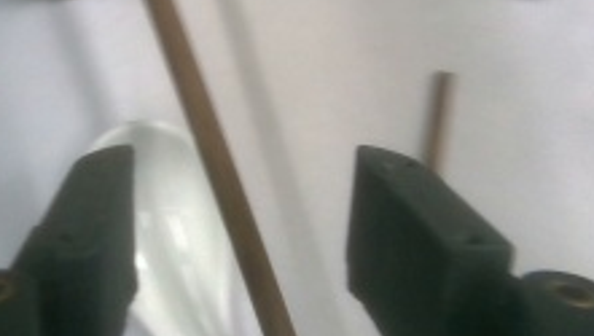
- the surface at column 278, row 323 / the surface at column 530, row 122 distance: 111mm
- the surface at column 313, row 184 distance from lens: 192mm
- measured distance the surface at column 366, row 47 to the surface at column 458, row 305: 138mm
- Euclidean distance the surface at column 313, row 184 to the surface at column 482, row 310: 117mm
